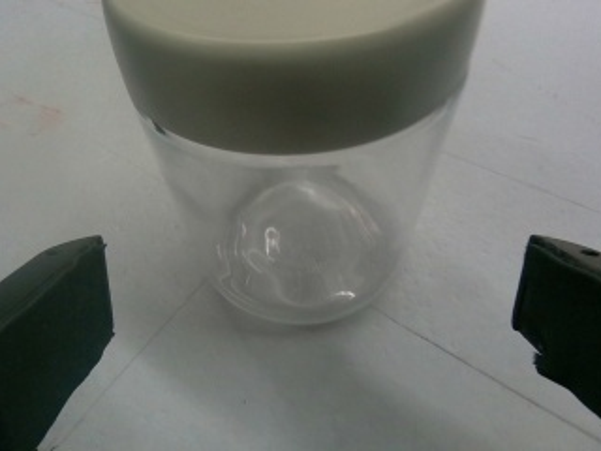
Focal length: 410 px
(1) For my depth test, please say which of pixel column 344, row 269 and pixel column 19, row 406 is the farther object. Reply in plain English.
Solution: Between pixel column 344, row 269 and pixel column 19, row 406, the greater distance from the camera belongs to pixel column 344, row 269.
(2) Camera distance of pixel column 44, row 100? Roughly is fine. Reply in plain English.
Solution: From where the picture was taken, pixel column 44, row 100 is about 0.25 m away.
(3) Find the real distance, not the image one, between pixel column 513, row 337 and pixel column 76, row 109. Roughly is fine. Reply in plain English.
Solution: Between pixel column 513, row 337 and pixel column 76, row 109, the distance is 0.26 m.
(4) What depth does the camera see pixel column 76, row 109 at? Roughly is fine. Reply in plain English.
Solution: The camera's distance to pixel column 76, row 109 comes out to 0.24 m.
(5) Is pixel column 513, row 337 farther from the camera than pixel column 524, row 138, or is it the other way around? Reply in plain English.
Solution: Looking at pixel column 513, row 337 and pixel column 524, row 138, the one further back is pixel column 524, row 138.
